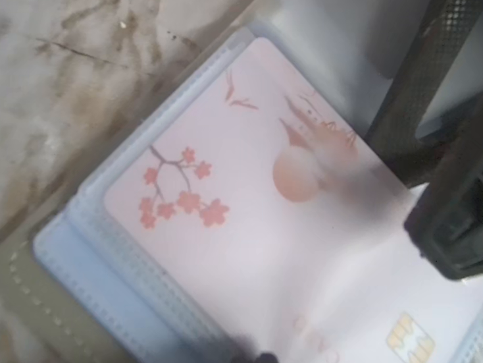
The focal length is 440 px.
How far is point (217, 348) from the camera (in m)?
0.091
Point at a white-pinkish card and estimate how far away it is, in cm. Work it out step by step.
Location: (258, 201)
Opposite edges: (234, 338), (399, 181)
Apparent size = √((399 − 234)² + (338 − 181)²) = 228 px
True size ≈ 5.2 cm
Depth = focal length × true size ÷ apparent size = 440 × 5.2 ÷ 228 = 10.0 cm
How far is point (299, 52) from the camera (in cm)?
11.8
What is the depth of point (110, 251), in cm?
9.0
